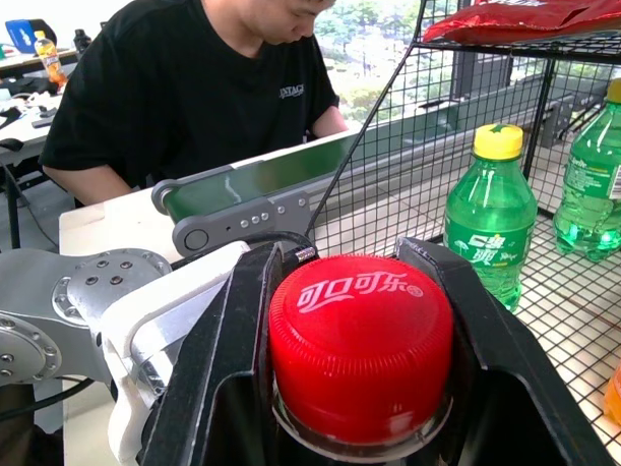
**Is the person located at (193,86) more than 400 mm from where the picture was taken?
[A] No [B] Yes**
[B] Yes

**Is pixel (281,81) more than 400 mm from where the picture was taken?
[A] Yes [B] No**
[A] Yes

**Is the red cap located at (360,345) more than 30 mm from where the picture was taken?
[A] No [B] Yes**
[B] Yes

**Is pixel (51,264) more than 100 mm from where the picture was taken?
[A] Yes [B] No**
[A] Yes

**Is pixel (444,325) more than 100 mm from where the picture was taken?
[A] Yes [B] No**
[B] No

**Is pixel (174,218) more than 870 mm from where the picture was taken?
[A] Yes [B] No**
[B] No

